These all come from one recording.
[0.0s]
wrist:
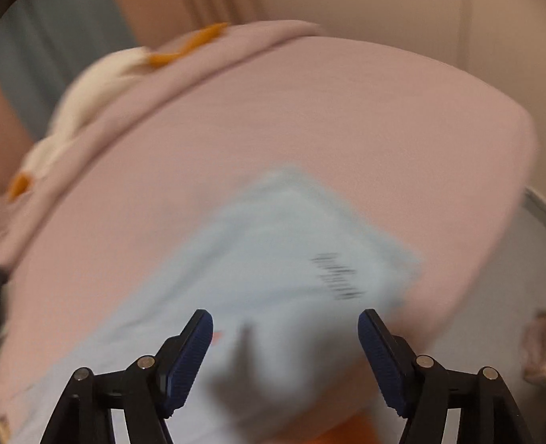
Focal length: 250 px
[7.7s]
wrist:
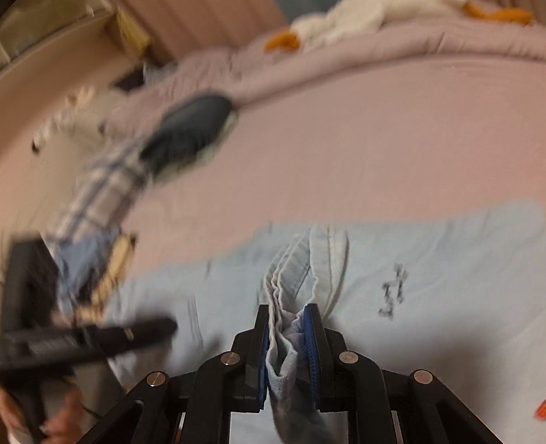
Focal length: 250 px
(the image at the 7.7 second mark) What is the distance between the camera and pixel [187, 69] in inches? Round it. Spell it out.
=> thirty-eight inches
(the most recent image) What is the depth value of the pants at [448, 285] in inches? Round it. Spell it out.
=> five inches
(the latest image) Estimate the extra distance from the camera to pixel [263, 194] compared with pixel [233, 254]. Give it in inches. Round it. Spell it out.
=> two inches
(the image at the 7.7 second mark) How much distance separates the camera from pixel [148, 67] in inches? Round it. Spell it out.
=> thirty-nine inches
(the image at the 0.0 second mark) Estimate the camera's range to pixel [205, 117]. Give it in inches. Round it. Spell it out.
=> fifteen inches
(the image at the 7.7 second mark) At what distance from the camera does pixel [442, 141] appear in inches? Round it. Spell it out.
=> nine inches
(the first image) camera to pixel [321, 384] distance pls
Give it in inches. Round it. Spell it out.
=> five inches
